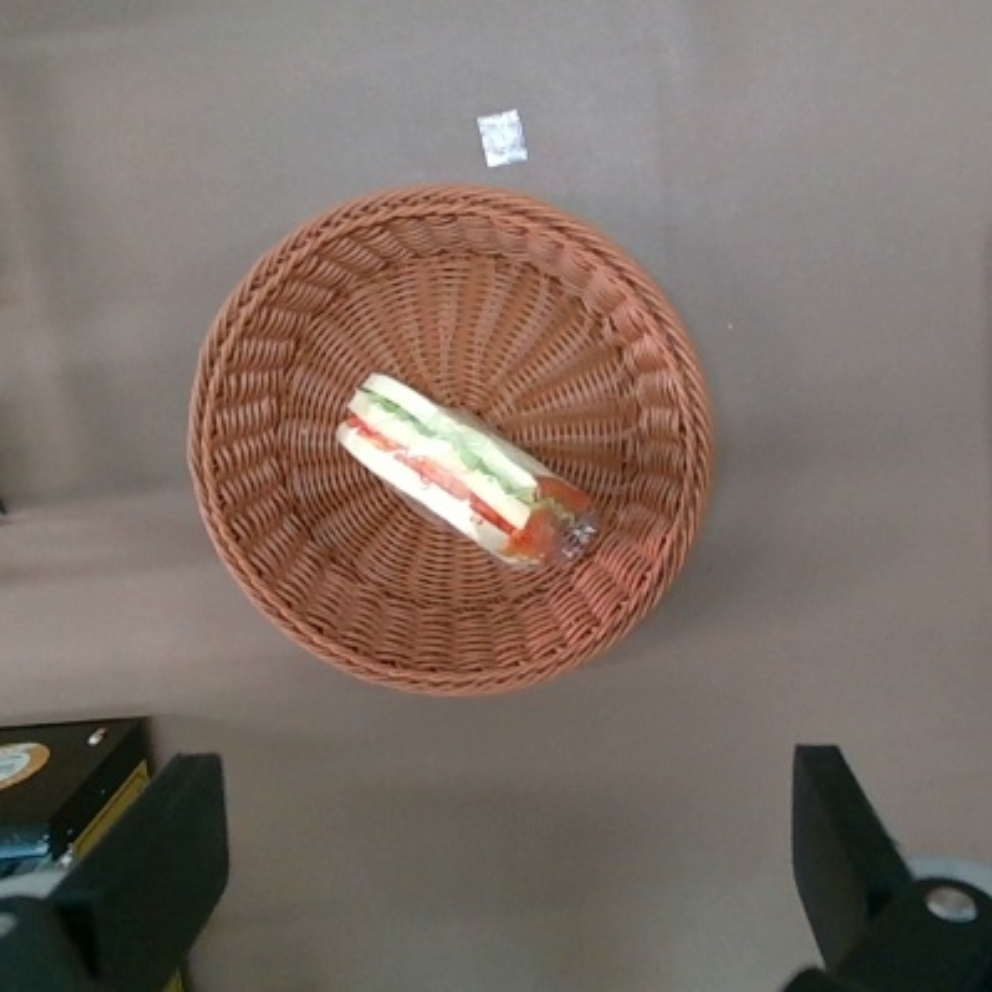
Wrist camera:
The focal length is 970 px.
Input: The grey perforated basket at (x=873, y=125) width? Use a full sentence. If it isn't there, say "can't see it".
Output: can't see it
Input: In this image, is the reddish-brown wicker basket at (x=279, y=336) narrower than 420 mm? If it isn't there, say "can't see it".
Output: yes
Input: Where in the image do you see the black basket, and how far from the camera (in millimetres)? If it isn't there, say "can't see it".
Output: can't see it
